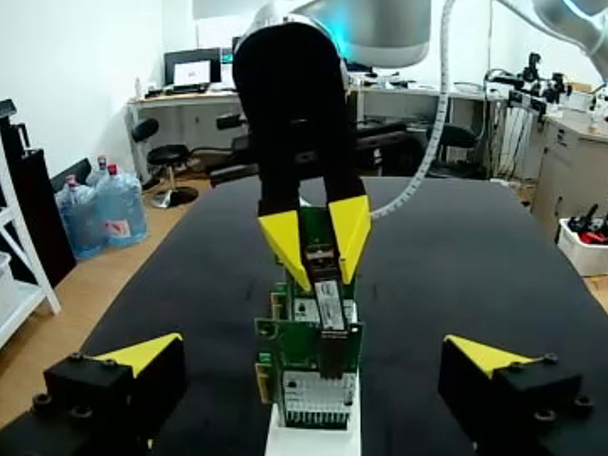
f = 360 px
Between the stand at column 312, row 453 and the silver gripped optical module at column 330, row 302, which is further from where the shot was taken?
the stand
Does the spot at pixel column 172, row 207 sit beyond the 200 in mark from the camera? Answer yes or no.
no
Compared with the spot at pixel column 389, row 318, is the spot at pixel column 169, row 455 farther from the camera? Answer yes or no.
no
